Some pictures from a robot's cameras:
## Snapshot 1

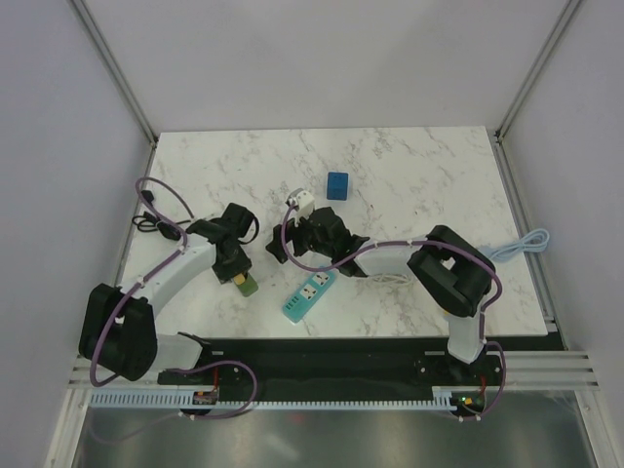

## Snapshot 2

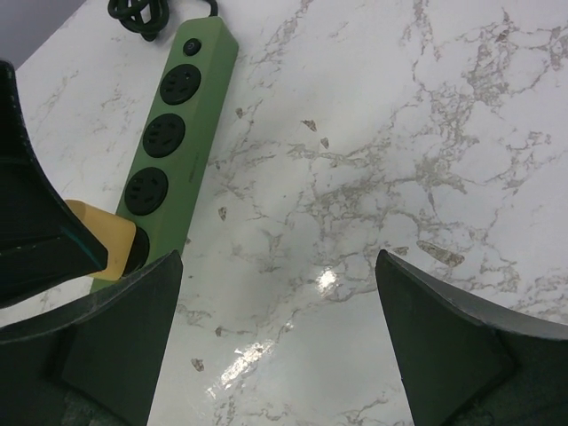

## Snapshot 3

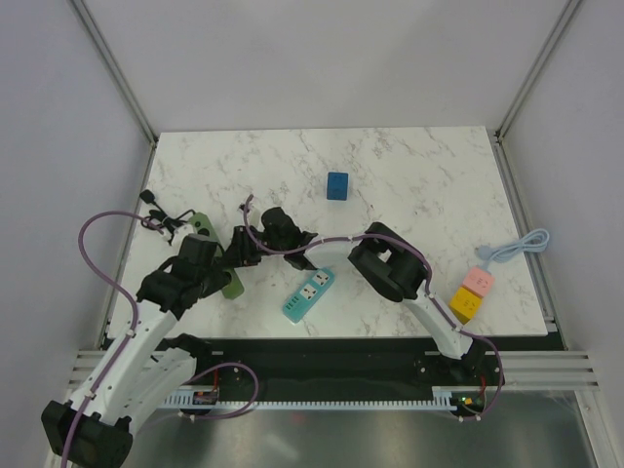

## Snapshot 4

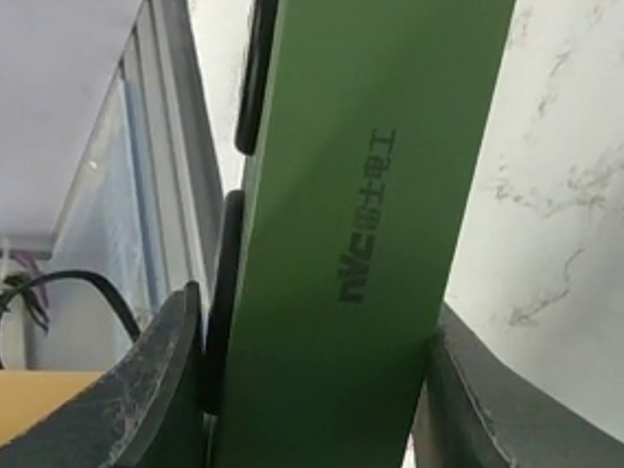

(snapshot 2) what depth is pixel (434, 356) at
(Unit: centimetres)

about 9.5 centimetres

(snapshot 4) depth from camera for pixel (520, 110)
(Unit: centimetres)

about 20.7 centimetres

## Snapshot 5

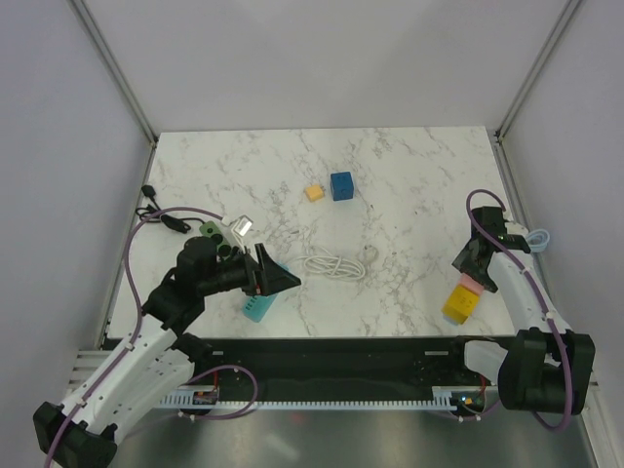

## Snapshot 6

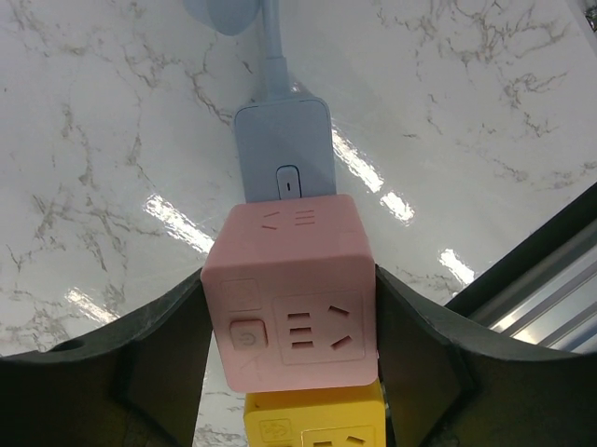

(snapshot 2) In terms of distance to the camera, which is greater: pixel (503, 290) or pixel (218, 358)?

pixel (218, 358)

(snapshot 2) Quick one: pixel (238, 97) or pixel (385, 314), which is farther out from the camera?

pixel (238, 97)

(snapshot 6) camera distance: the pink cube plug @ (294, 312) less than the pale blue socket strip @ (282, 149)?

yes

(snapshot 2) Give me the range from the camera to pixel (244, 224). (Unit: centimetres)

about 24.8 centimetres

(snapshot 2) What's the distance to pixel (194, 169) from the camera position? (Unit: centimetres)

about 26.1 centimetres

